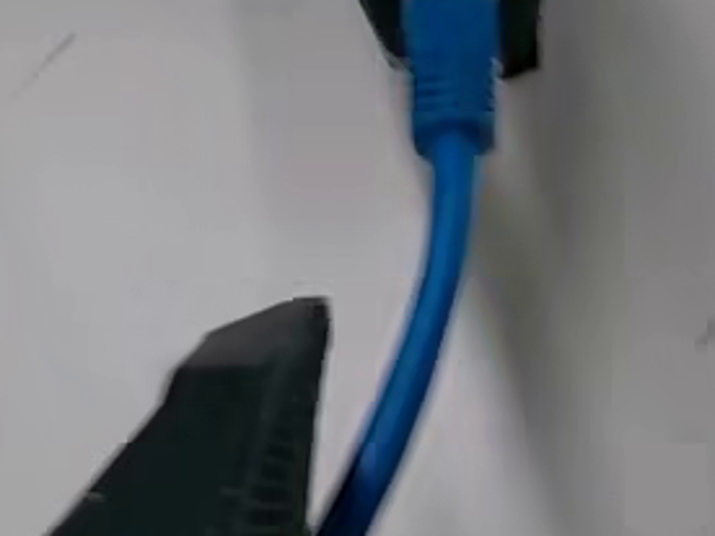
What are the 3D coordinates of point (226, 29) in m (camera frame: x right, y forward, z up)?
(-0.029, 0.228, 0.053)

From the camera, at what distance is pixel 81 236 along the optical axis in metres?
0.205

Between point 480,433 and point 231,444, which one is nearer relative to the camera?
point 231,444

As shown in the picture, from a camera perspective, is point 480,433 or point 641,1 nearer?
point 480,433

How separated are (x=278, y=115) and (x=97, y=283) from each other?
0.051m

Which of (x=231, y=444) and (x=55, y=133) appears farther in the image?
(x=55, y=133)

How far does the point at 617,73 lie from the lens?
0.215 metres

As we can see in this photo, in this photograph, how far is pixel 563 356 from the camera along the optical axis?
0.182m

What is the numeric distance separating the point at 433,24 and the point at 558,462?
84 mm

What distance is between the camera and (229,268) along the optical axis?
0.198 m

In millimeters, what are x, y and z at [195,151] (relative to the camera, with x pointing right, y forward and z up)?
(-33, 212, 24)

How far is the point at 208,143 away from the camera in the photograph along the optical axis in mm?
213

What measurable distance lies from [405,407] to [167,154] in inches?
4.98

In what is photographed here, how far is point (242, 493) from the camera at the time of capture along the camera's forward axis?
0.069 m

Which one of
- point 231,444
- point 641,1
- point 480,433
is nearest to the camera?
point 231,444

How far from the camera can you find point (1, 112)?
0.222 metres

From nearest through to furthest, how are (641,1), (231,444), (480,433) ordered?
(231,444) < (480,433) < (641,1)

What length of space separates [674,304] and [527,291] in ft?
0.090

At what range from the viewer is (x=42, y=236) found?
206 millimetres

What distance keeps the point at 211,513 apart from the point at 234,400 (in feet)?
0.038

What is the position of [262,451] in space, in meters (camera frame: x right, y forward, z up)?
(-0.006, 0.073, -0.013)

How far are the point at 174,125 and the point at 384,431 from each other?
0.435ft

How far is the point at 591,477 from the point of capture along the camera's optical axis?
0.170 meters
